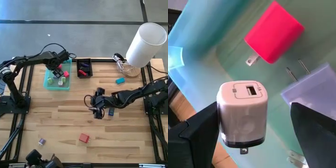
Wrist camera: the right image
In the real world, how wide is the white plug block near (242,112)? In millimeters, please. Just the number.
28
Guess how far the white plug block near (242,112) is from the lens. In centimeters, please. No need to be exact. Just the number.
8
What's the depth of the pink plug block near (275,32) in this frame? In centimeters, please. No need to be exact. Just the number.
12
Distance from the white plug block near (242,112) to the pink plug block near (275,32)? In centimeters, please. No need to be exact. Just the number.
7
